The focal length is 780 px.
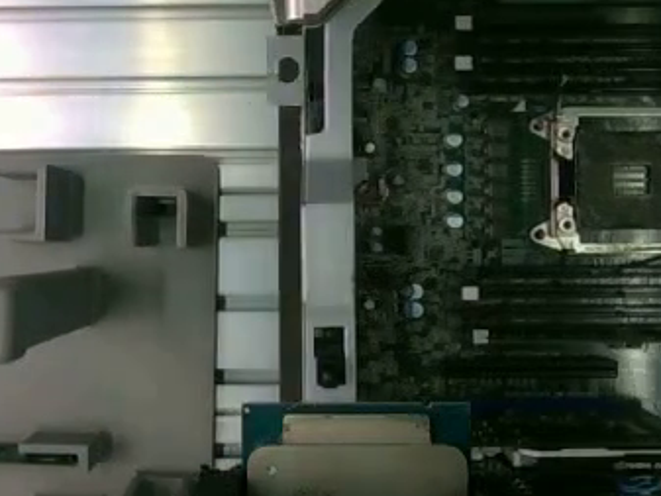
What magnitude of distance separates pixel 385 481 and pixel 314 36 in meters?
0.17

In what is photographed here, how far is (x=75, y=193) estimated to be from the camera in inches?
15.93

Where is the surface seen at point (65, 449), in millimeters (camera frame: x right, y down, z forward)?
(-133, 101, 392)

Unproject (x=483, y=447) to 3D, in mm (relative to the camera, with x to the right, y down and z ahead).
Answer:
(65, 85, 339)

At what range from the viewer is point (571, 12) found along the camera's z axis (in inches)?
15.69

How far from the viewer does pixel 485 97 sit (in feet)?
1.31

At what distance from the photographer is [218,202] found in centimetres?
41.9

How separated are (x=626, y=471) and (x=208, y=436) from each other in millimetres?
207

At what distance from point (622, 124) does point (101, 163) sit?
0.28m

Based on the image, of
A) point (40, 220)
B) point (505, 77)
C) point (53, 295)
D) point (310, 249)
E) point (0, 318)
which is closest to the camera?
point (310, 249)

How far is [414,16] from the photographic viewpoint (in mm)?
399

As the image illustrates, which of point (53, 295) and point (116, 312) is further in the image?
point (116, 312)

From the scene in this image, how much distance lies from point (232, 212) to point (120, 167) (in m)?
0.07

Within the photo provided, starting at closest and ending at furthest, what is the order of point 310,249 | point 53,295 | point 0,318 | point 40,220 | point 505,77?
point 310,249 < point 0,318 < point 53,295 < point 40,220 < point 505,77

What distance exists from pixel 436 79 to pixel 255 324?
0.16 m

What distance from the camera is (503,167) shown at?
15.60 inches

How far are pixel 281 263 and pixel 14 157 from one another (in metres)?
0.16

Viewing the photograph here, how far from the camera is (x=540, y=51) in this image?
0.40 metres

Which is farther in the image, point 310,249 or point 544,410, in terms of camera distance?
point 544,410

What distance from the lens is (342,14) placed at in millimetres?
264

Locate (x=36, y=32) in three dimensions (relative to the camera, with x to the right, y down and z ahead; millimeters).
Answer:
(-162, -119, 416)

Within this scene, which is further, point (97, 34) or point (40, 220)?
point (97, 34)

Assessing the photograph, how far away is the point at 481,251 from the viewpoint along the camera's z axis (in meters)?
0.40
